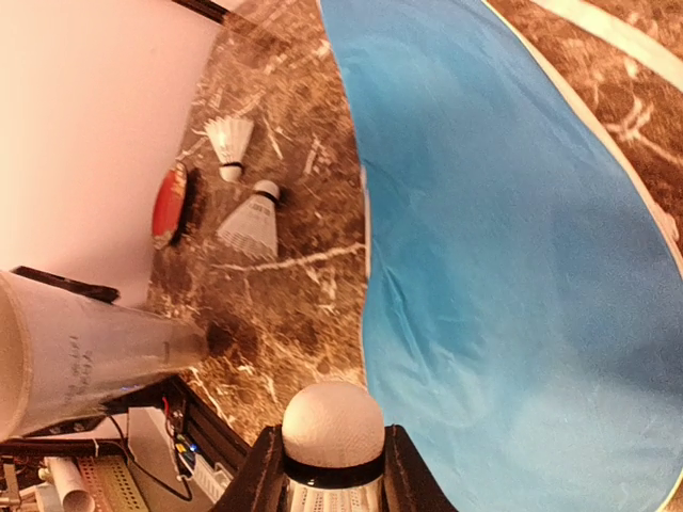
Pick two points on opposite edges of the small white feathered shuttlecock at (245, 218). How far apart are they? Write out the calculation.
Actual size ≈ 4.9 cm
Edges: (228, 218), (276, 220)
Size in pixels = √((276 - 228)² + (220 - 218)²) = 48 px
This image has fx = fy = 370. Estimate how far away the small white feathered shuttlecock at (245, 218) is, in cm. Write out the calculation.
Depth = focal length × actual size / size in pixels = 370 × 4.9 / 48 = 37.8 cm
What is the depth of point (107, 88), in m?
0.575
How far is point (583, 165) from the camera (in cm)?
16.4
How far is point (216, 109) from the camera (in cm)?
56.6
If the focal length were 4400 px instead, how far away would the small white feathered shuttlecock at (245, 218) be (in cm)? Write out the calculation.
Depth = focal length × actual size / size in pixels = 4400 × 4.9 / 48 = 449.2 cm
